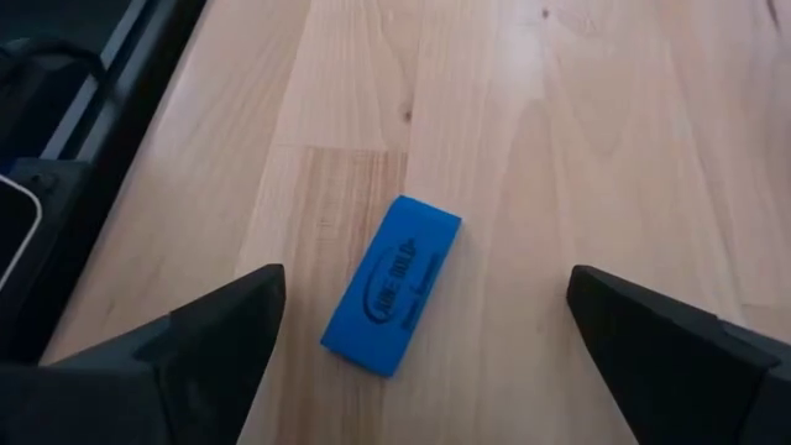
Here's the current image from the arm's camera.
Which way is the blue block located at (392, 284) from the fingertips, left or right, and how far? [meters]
Looks like 0.011 m to the left.
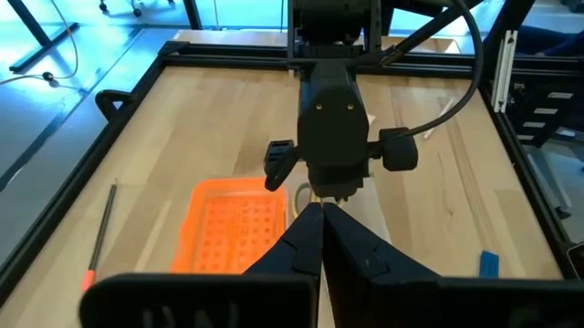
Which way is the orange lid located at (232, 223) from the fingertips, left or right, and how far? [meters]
Looks like 0.101 m to the left.
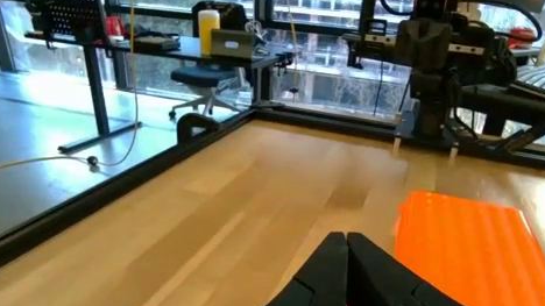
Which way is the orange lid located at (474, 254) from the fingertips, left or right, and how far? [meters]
Looks like 0.126 m to the right.
